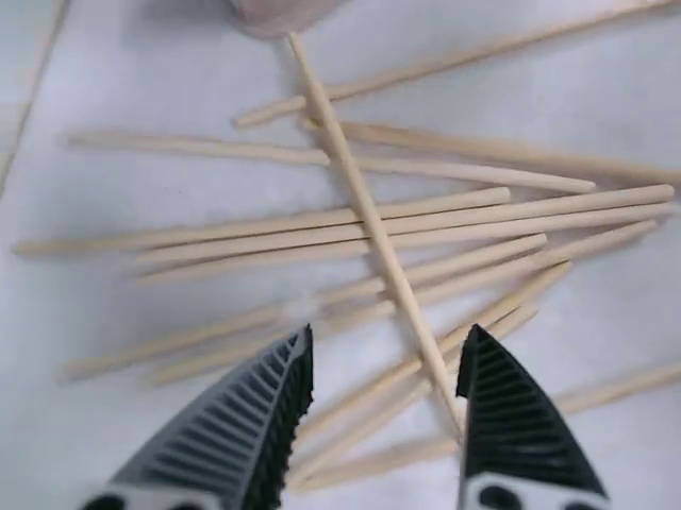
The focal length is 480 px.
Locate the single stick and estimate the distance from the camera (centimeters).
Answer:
[362,203], 17.9 centimeters

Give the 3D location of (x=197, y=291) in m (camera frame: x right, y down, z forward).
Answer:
(-0.059, 0.014, 0.196)

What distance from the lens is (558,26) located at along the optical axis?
0.161 meters

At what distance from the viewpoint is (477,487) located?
0.075 metres

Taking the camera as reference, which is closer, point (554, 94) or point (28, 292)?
point (554, 94)

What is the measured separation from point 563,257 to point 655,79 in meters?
0.065

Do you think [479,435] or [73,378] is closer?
[479,435]

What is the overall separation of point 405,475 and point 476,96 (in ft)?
0.479

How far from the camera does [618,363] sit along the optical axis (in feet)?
0.561

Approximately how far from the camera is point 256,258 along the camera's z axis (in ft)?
0.624

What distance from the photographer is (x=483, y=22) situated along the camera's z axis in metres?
0.165

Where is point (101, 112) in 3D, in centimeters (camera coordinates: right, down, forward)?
(-9.6, -5.8, 19.3)

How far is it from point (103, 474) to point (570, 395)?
0.199m

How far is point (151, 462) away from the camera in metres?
0.084

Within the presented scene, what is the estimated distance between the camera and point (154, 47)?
18.6cm

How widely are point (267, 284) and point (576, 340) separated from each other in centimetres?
11.6

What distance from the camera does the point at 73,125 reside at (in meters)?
0.196

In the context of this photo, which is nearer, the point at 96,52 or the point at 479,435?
the point at 479,435
